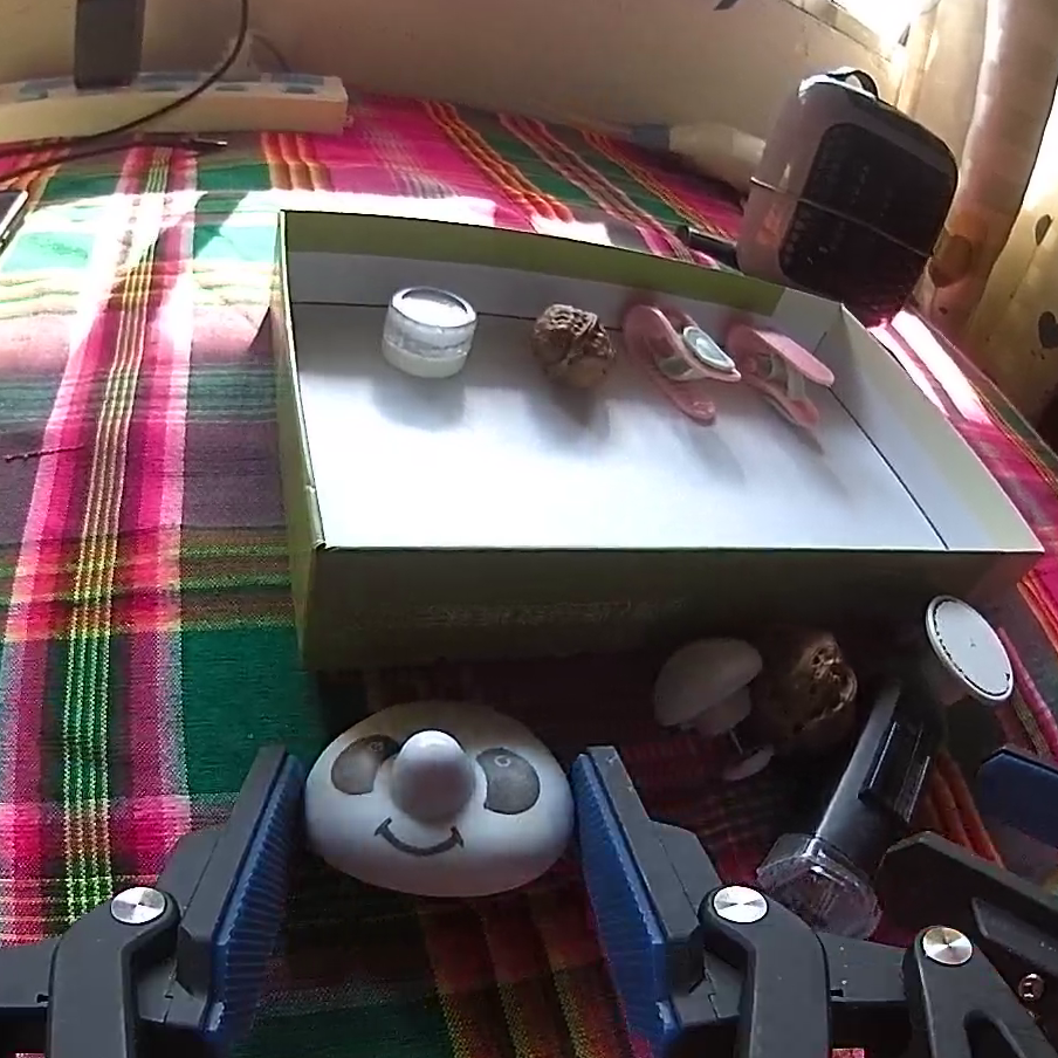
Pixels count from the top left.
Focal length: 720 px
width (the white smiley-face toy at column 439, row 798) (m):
0.043
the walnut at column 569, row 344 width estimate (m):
0.027
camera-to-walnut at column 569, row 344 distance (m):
0.209
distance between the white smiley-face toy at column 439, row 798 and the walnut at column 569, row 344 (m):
0.153
